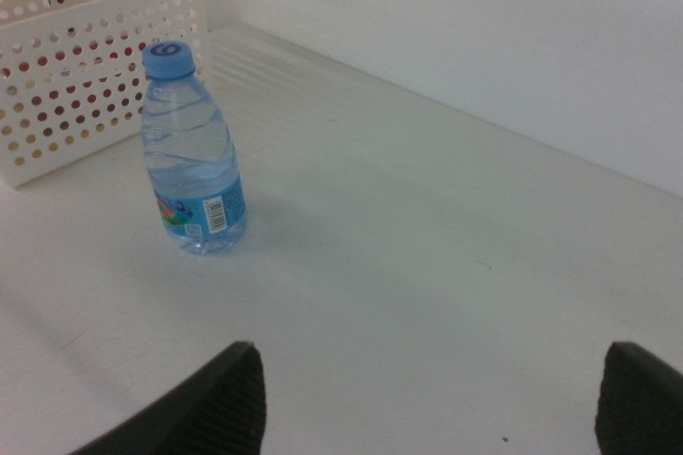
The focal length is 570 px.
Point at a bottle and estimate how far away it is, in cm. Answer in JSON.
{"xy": [192, 166], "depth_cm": 41.2}
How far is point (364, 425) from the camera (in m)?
0.365
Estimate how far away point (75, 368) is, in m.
0.387
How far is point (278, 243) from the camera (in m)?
0.487
